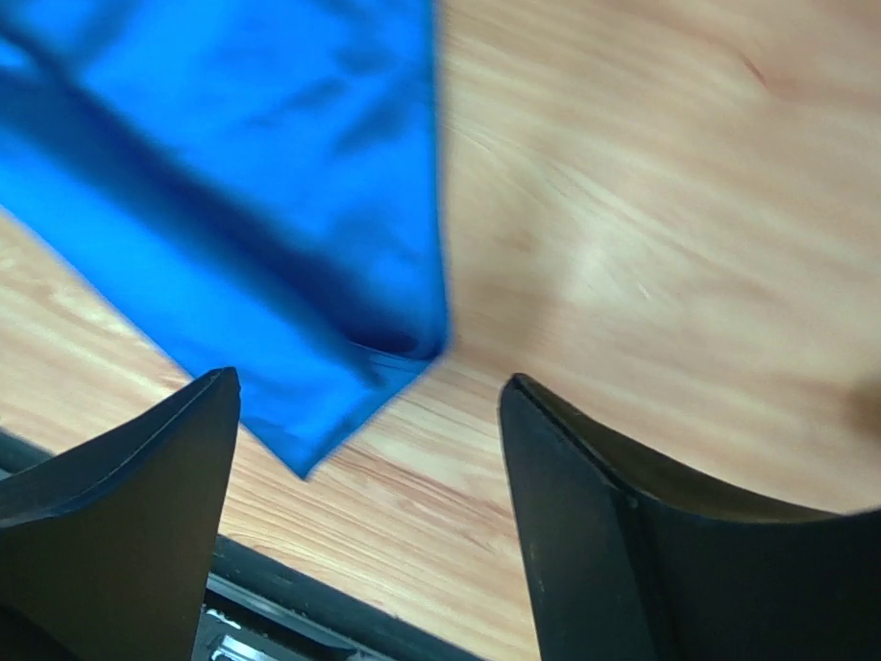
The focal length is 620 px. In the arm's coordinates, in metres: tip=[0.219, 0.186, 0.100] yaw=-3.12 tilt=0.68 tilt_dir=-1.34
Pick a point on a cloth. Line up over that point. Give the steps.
Cloth: pixel (181, 110)
Where the gripper would land: (407, 306)
Error right in the picture ≈ -0.085 m
Error up in the picture ≈ 0.074 m
Picture right, in the arm's axes = (cos(yaw), sin(yaw)) = (cos(-3.12), sin(-3.12)) = (-1.000, -0.022)
Picture up, in the arm's axes = (-sin(yaw), cos(yaw)) = (0.022, -1.000)
Move = error right × picture right + error up × picture up = -0.085 × (-1.000, -0.022) + 0.074 × (0.022, -1.000) = (0.087, -0.072) m
Target = tip + move = (0.219, 0.186) + (0.087, -0.072) = (0.306, 0.114) m
Length of the move = √(0.087² + (-0.072)²) = 0.113 m
Lined up before the move (within 0.02 m)? 0.113 ≥ 0.02, so no
